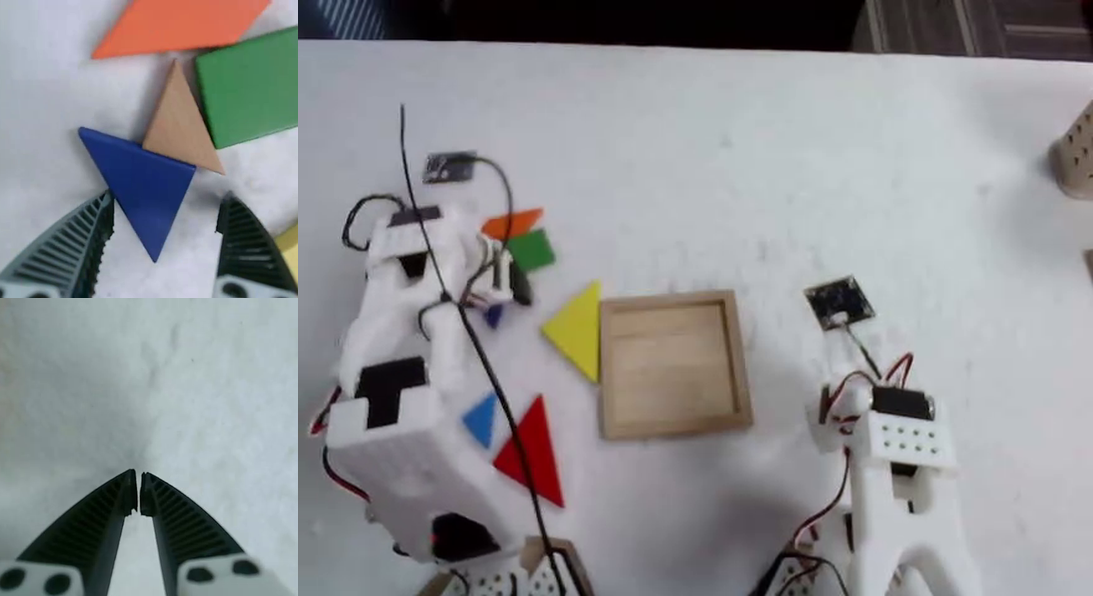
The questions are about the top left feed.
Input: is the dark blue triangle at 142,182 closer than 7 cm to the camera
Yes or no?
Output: no
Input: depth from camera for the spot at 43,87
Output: 10.8 cm or so.
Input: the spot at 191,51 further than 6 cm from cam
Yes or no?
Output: yes
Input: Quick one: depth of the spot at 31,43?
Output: I'd say 10.3 cm.
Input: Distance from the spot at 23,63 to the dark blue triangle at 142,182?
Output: ~6.5 cm
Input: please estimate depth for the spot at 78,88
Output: 10.9 cm.
